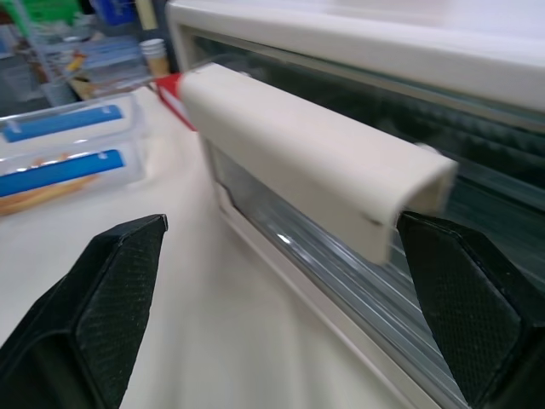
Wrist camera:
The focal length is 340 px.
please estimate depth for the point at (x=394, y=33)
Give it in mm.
91mm.
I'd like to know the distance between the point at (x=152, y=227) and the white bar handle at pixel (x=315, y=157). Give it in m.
0.050m.
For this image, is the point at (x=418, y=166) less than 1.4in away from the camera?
Nope.
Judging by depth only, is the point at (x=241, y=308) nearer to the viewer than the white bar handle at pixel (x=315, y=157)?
Nope.
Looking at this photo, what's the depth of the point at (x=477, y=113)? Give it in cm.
8.8cm.
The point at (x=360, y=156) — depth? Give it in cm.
9.1cm.
